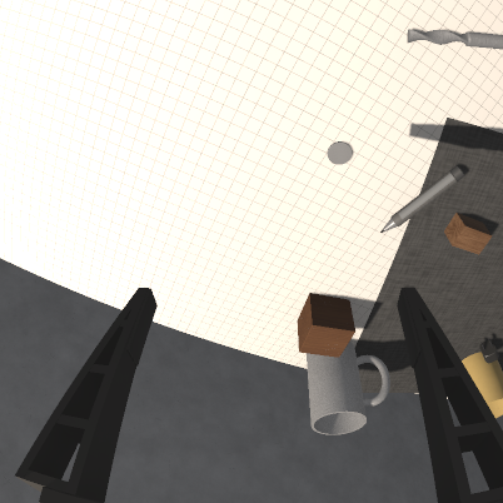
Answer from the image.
In the direction the gripper is pointing, how far off is the cube located at <325, 325>?
(1) 3.9 centimeters
(2) 29.2 centimeters
(3) 7.7 centimeters
(4) 15.0 centimeters
=> 4
Give me the fingertip distance to the drill bit located at <462, 38>.
(1) 25.1 centimeters
(2) 103.0 centimeters
(3) 50.9 centimeters
=> 1
How far ahead, along the approach direction, is the block located at <467, 233> from the gripper fingers?
(1) 25.9 centimeters
(2) 17.8 centimeters
=> 2
Is the tool tip closer to the marker or the coin located at <339, 153>?
(1) the marker
(2) the coin
=> 2
